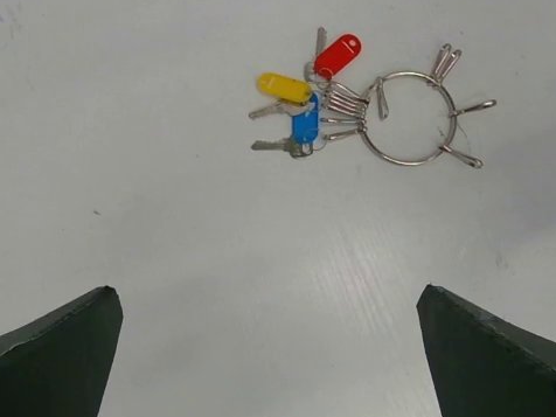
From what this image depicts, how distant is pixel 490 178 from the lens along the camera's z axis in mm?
432

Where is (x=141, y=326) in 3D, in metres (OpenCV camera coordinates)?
(-0.114, 0.099, 0.421)

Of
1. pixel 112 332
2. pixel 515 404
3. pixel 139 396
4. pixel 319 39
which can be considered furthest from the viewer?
pixel 319 39

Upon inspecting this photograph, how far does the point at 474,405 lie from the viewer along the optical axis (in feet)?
0.348

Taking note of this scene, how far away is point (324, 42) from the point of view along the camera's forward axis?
1.497 ft

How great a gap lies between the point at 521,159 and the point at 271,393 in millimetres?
289

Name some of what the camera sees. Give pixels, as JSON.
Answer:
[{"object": "ring", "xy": [412, 118]}]

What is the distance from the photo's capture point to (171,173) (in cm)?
44.2

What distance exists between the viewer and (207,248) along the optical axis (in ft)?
1.410

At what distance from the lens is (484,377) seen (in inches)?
4.00

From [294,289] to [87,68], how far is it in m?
0.272

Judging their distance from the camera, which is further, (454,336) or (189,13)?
(189,13)

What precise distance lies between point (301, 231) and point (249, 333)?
0.096 meters

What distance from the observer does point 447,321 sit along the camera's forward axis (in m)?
0.123

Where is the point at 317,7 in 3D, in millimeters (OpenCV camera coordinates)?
(35, -180, 463)

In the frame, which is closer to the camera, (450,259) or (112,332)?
(112,332)

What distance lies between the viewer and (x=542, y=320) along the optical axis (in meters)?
0.411

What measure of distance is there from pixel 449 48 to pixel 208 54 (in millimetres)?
211
